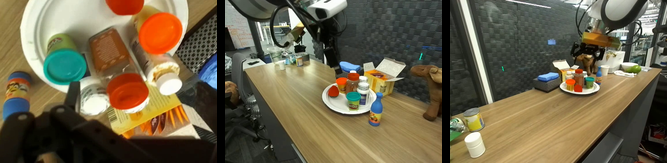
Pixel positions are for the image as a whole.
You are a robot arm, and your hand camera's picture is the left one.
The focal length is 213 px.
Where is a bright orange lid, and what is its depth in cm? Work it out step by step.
Pixel: (160, 32)
Edge pixels: (142, 46), (179, 19)
Apparent size = √((179 − 142)² + (46 − 19)²) = 46 px
Physical size ≈ 4.9 cm
Depth = focal length × physical size ÷ apparent size = 213 × 4.9 ÷ 46 = 22.7 cm
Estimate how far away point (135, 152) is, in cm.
7.6
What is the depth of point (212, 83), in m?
0.278
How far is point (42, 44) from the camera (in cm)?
27.5
